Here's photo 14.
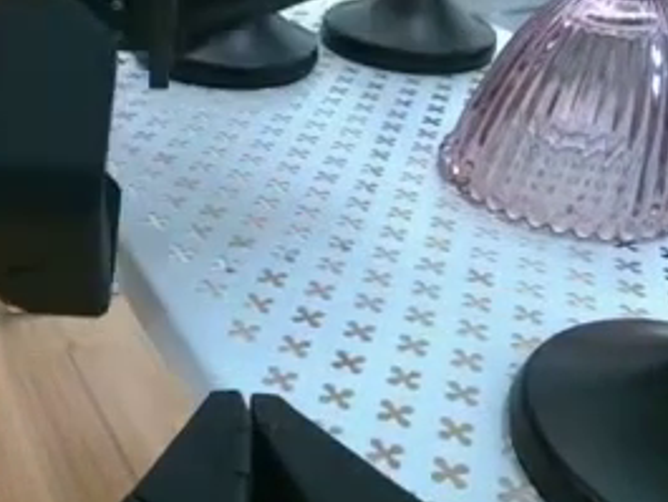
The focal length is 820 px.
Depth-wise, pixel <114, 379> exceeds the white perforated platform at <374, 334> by 172 mm.
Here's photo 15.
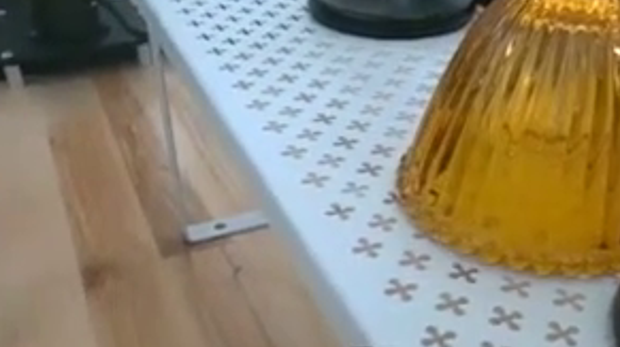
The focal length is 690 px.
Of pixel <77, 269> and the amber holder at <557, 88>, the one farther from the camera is pixel <77, 269>.
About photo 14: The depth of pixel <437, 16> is 323 mm.
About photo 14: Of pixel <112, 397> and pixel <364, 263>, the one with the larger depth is pixel <112, 397>.
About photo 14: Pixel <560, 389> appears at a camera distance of 159 mm.
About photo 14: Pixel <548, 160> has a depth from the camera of 226 mm.
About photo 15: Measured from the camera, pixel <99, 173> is 455 mm away.
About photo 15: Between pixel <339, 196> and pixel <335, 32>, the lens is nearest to pixel <339, 196>.
